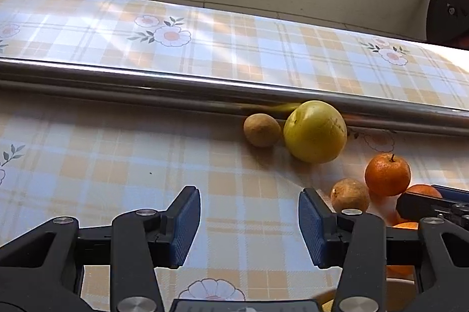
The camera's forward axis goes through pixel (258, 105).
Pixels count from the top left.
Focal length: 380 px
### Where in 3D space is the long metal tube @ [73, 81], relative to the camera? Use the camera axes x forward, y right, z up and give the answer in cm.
(27.2, -13.9, 1.9)

